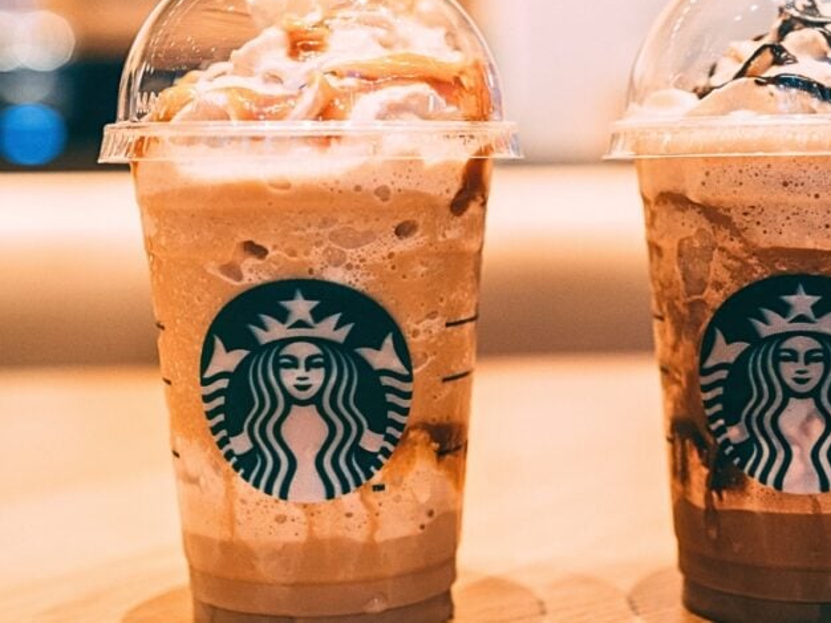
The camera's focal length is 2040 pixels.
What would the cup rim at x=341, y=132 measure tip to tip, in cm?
I'd say 9.8 cm.
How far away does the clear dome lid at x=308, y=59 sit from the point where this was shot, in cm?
About 49.2 cm from the camera.
